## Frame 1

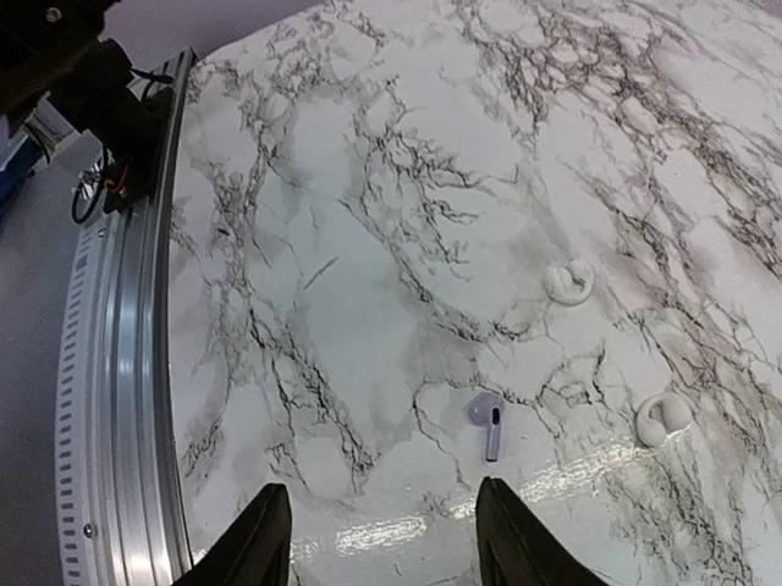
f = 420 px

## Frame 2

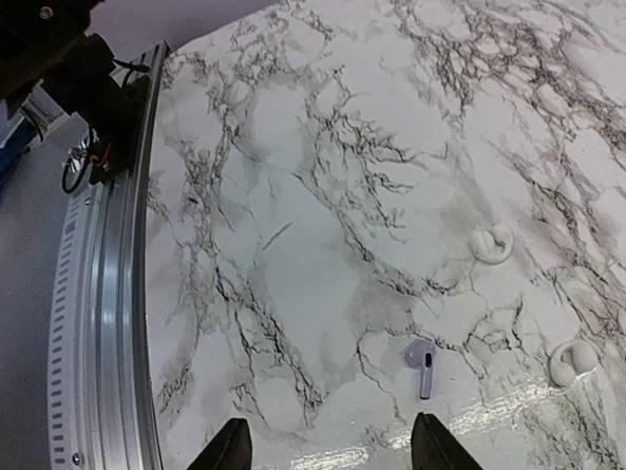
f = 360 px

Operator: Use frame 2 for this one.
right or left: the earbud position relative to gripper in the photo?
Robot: Right.
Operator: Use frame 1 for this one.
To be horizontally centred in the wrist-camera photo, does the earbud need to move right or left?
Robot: Left.
